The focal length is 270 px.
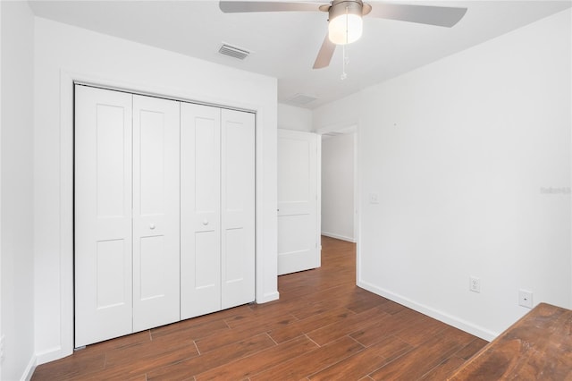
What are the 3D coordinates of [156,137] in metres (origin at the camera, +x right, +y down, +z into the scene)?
(-1.15, -0.47, 2.39)

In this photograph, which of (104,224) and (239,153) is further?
(239,153)

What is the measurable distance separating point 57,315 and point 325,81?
3.26 meters

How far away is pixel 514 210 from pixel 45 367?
363cm

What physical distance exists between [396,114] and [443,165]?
30.5 inches

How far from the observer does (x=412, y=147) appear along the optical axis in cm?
279

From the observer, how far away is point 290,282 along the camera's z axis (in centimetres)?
356

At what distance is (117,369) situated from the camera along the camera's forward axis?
184 centimetres

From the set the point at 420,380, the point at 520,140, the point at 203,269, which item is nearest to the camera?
the point at 420,380

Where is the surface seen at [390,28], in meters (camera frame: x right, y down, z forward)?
(0.79, -1.23, 2.02)

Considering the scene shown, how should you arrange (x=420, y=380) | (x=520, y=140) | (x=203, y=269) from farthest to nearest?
(x=203, y=269) > (x=520, y=140) > (x=420, y=380)

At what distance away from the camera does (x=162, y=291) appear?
7.93ft

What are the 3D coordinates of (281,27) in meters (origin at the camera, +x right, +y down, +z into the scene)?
(-0.03, -1.24, 2.03)

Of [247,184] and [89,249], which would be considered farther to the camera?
[247,184]

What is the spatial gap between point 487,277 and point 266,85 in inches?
109

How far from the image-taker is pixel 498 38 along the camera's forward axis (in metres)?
2.14

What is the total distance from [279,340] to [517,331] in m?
1.64

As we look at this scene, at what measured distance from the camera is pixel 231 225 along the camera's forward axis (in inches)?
110

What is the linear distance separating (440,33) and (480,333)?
8.10 feet

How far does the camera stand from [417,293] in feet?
9.02

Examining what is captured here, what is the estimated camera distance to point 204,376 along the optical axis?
1.78m

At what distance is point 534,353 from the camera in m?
0.91

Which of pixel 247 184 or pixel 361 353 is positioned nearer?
pixel 361 353
